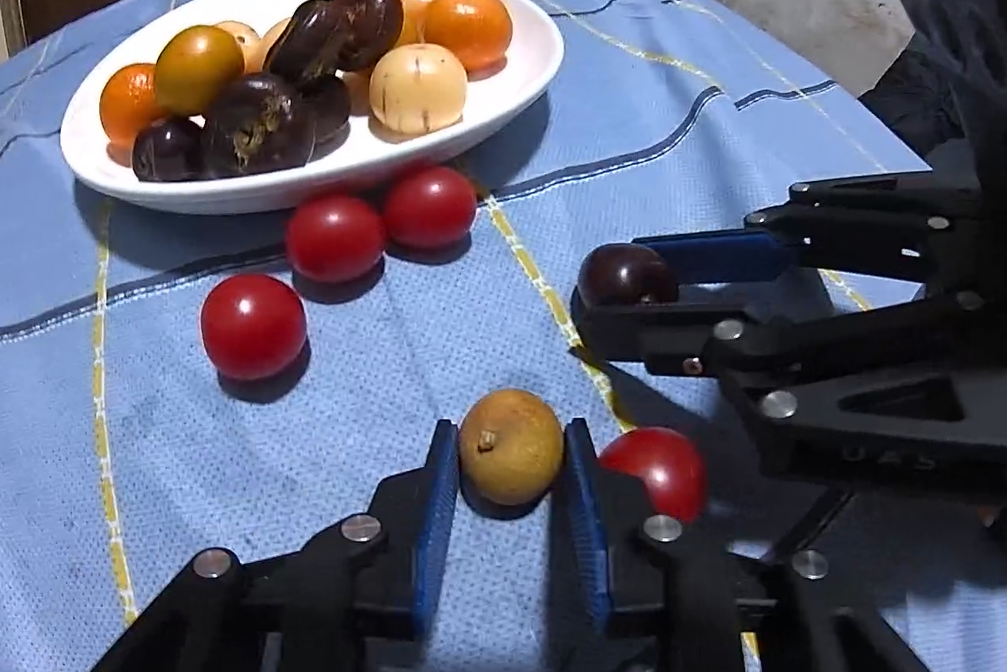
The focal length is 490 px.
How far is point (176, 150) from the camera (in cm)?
14.4
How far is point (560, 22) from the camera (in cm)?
31.1
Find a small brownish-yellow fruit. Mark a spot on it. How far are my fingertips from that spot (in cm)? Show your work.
Where the fingertips would meet: at (508, 444), depth ≈ 13.1 cm
Small brownish-yellow fruit: at (511, 445), depth ≈ 10.9 cm
Ahead = object depth − fingertip depth = 10.9 − 13.1 = -2.2 cm
Right of the fingertips ≈ 0.1 cm
Down from the fingertips ≈ -0.5 cm
Total distance = √(ahead² + right² + down²) = √((-2.2)² + 0.1² + (-0.5)²) = 2.3 cm
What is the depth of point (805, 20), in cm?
106.6
